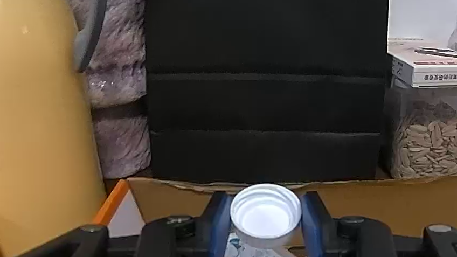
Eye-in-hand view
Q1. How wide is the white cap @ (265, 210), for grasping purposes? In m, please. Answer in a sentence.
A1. The white cap @ (265, 210) is approximately 0.024 m in width.

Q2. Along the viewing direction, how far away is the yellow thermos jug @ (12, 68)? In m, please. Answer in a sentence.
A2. The picture puts the yellow thermos jug @ (12, 68) at a depth of 0.250 m.

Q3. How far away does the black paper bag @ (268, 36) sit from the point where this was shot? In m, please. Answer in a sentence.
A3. From the lens, the black paper bag @ (268, 36) is about 0.405 m away.

